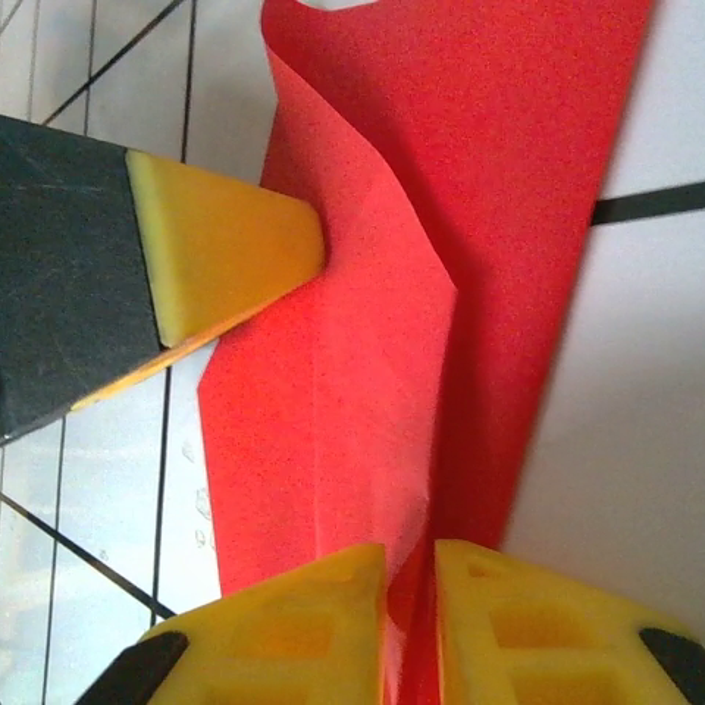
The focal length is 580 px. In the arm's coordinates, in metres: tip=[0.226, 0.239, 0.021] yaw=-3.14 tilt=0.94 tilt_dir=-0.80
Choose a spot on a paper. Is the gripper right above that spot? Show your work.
Paper: pixel (353, 382)
Spot straight below the gripper: (430, 567)
Error right in the picture ≈ -0.019 m
Error up in the picture ≈ 0.033 m
Picture right, in the arm's axes = (cos(yaw), sin(yaw)) = (cos(-3.14), sin(-3.14)) = (-1.000, -0.002)
Picture up, in the arm's axes = (-sin(yaw), cos(yaw)) = (0.002, -1.000)
Move = error right × picture right + error up × picture up = -0.019 × (-1.000, -0.002) + 0.033 × (0.002, -1.000) = (0.019, -0.033) m
New position = tip + move = (0.226, 0.239) + (0.019, -0.033) = (0.245, 0.206) m
Length of the move = √(0.019² + (-0.033)²) = 0.038 m
Lined up (within 0.02 m)? 0.038 ≥ 0.02, so no
